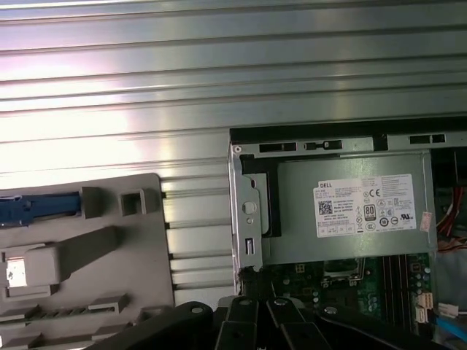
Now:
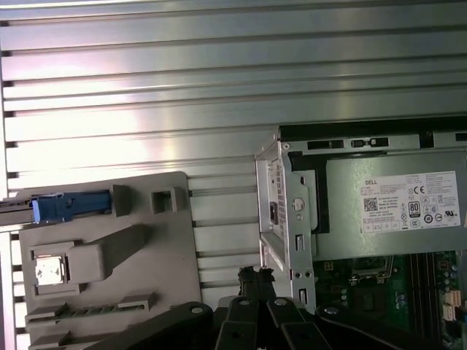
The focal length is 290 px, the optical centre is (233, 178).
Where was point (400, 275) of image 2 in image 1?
[373, 277]
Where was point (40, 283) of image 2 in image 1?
[11, 285]
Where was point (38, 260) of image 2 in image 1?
[9, 262]
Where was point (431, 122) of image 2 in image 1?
[385, 125]
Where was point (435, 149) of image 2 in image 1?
[391, 152]
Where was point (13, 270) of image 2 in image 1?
out of view
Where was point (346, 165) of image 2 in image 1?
[300, 168]
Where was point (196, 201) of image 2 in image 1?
[170, 203]
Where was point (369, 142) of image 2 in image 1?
[322, 145]
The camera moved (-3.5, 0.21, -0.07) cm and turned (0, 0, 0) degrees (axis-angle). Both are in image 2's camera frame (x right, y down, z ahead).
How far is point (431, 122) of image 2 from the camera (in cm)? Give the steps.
Same point in image 1: (385, 125)
Lens distortion: small
Corrected for the turn = (385, 125) rotated by (0, 0, 0) degrees = (385, 125)
Shift in x = 385 − 431 = -46 px
Pixels from centre = 385 − 233 = 152 px
Depth = (focal length × move right − pixels from centre × move ahead) / shift = (290 × (-3.5) − 152 × (-0.07)) / (-46) = (-1015 − (-10.64)) / (-46) = -1004.36 / (-46) = 21.8 cm
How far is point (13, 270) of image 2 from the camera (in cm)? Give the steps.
Same point in image 1: out of view, so can't triangulate
Estimated depth ≈ 36.5 cm
